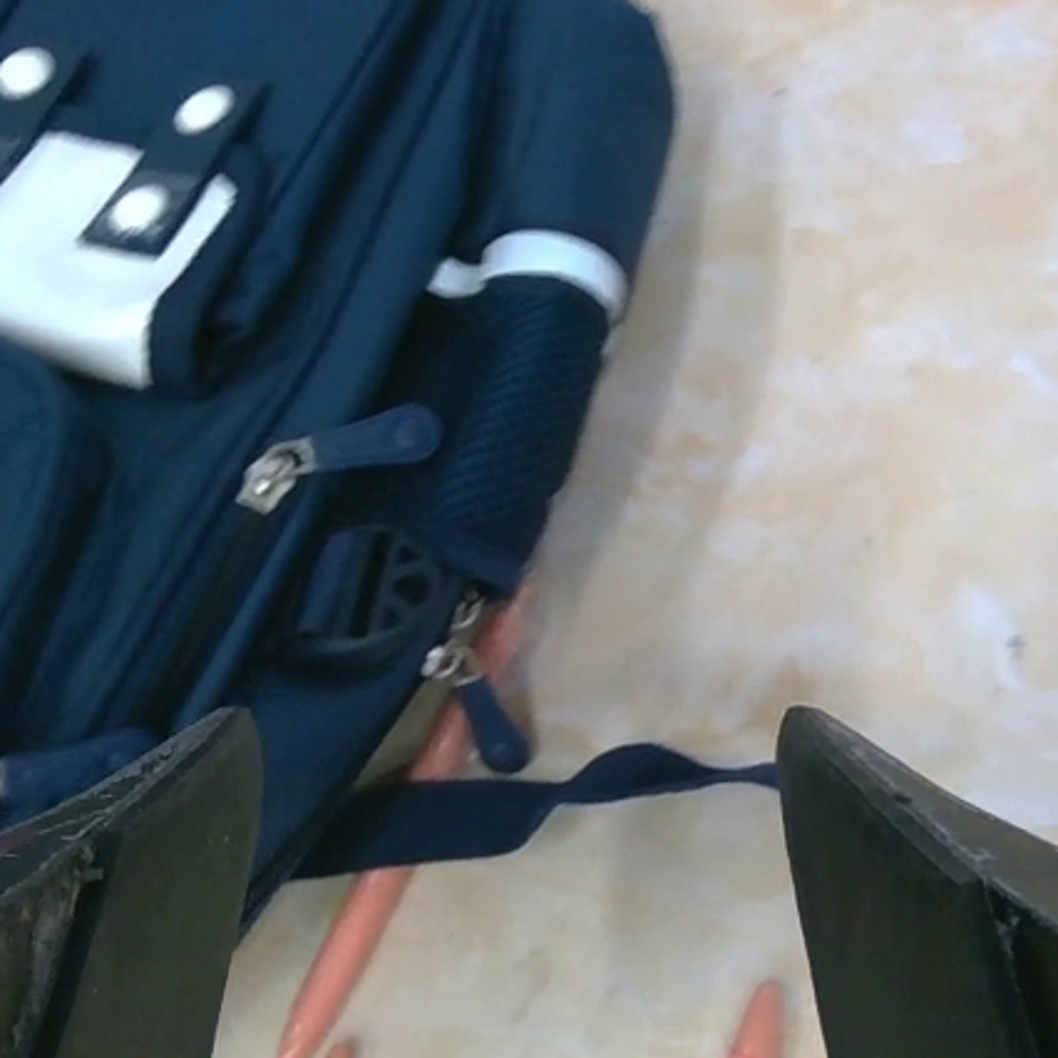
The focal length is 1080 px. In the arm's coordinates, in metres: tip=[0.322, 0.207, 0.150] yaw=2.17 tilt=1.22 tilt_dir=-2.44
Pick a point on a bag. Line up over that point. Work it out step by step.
Bag: pixel (3, 468)
Spot straight below the gripper: (678, 833)
Offset right in the image ≈ -0.118 m
Offset up in the image ≈ 0.065 m
Image right, in the arm's axes = (cos(yaw), sin(yaw)) = (cos(2.17), sin(2.17)) = (-0.564, 0.826)
Image up, in the arm's axes = (-sin(yaw), cos(yaw)) = (-0.826, -0.564)
Move = offset right × image right + offset up × image up = -0.118 × (-0.564, 0.826) + 0.065 × (-0.826, -0.564) = (0.013, -0.134) m
Target = tip + move = (0.322, 0.207) + (0.013, -0.134) = (0.335, 0.073) m
Length of the move = √(0.013² + (-0.134)²) = 0.135 m
Lined up before moving (within 0.02 m)? 0.135 ≥ 0.02, so no
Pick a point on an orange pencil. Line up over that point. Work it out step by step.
Orange pencil: pixel (376, 890)
Spot straight below the gripper: (678, 833)
Offset right in the image ≈ -0.080 m
Offset up in the image ≈ -0.013 m
Image right, in the arm's axes = (cos(yaw), sin(yaw)) = (cos(2.17), sin(2.17)) = (-0.564, 0.826)
Image up, in the arm's axes = (-sin(yaw), cos(yaw)) = (-0.826, -0.564)
Move = offset right × image right + offset up × image up = -0.080 × (-0.564, 0.826) + (-0.013) × (-0.826, -0.564) = (0.056, -0.059) m
Target = tip + move = (0.322, 0.207) + (0.056, -0.059) = (0.378, 0.148) m
Length of the move = √(0.056² + (-0.059)²) = 0.081 m
Lined up before moving (within 0.02 m)? 0.081 ≥ 0.02, so no
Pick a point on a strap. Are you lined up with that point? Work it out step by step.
Strap: pixel (450, 820)
Spot straight below the gripper: (678, 833)
Offset right in the image ≈ -0.057 m
Offset up in the image ≈ 0.004 m
Image right, in the arm's axes = (cos(yaw), sin(yaw)) = (cos(2.17), sin(2.17)) = (-0.564, 0.826)
Image up, in the arm's axes = (-sin(yaw), cos(yaw)) = (-0.826, -0.564)
Move = offset right × image right + offset up × image up = -0.057 × (-0.564, 0.826) + 0.004 × (-0.826, -0.564) = (0.029, -0.049) m
Target = tip + move = (0.322, 0.207) + (0.029, -0.049) = (0.351, 0.158) m
Length of the move = √(0.029² + (-0.049)²) = 0.057 m
Lined up (within 0.02 m)? 0.057 ≥ 0.02, so no
